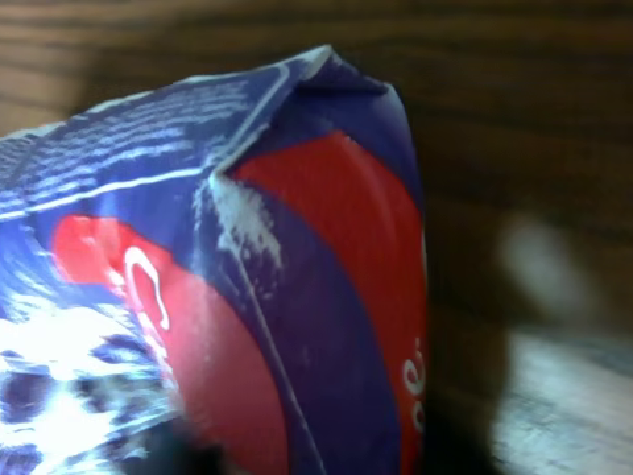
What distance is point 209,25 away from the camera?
98 millimetres

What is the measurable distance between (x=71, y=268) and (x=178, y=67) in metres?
0.060

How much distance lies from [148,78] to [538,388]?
0.395 ft

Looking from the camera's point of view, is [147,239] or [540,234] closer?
[147,239]

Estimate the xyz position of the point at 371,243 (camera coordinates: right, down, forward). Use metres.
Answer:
(0.008, 0.001, 0.066)

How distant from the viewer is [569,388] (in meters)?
0.090

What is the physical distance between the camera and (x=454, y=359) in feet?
0.329

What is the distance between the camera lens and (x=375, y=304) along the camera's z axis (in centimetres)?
6.7

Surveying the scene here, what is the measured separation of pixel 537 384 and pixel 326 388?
5.5cm

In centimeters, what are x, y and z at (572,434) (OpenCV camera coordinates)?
(5.5, 4.2, 9.3)

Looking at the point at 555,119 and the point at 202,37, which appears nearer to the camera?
the point at 555,119

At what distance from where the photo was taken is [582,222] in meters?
0.077

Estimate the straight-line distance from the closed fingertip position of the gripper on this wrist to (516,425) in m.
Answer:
0.051

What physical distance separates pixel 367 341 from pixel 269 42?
6.6 centimetres

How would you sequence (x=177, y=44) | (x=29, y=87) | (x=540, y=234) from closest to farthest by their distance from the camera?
(x=540, y=234), (x=177, y=44), (x=29, y=87)

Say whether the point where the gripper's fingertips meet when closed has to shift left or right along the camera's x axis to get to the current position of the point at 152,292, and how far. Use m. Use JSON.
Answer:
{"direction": "left", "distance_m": 0.019}

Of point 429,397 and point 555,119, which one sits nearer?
point 555,119

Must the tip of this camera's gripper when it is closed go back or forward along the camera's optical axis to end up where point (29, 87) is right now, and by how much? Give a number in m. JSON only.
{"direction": "forward", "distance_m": 0.044}

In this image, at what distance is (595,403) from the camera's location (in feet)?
0.291

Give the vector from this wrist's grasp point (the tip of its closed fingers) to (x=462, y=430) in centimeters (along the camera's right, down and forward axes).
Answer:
(4.1, 1.3, 1.2)

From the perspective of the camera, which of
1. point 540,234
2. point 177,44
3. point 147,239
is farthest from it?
point 177,44

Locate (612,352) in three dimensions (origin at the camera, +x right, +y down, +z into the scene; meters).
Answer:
(0.056, 0.022, 0.083)

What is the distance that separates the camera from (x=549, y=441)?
0.317 ft

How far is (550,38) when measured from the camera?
0.070m

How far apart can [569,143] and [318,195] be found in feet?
0.149

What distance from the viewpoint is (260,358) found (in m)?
0.059

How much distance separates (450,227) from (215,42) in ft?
0.222
